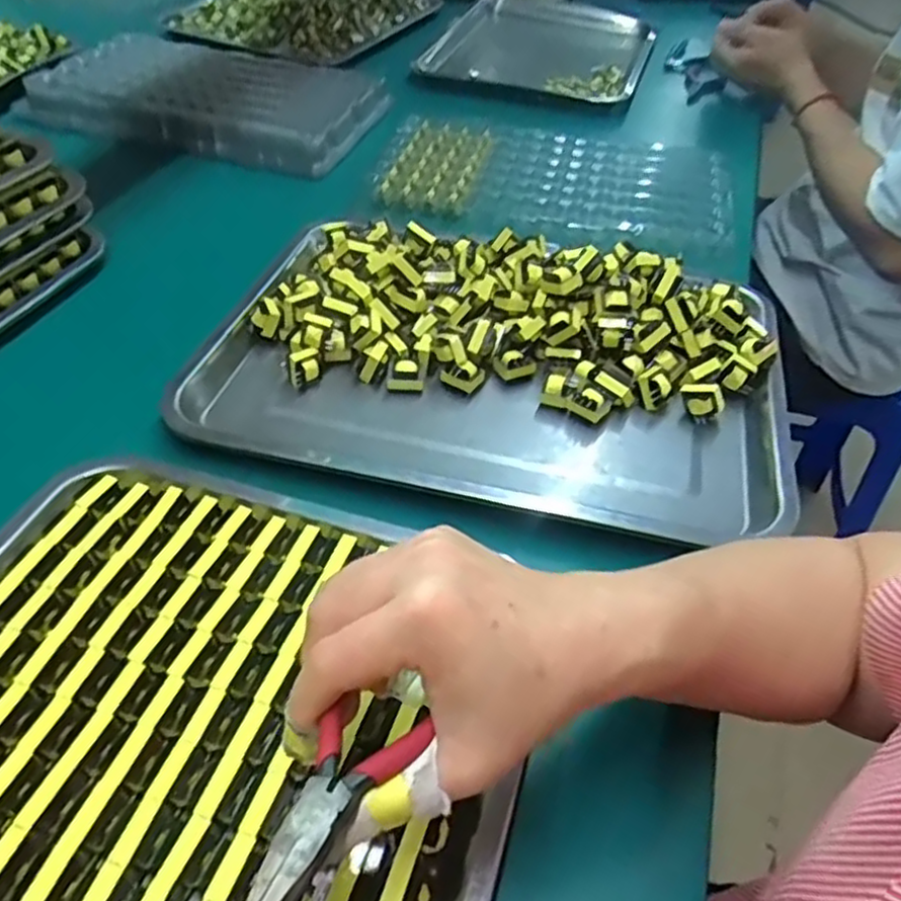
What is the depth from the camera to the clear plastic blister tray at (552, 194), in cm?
73.6
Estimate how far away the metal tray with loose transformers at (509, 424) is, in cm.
50.9
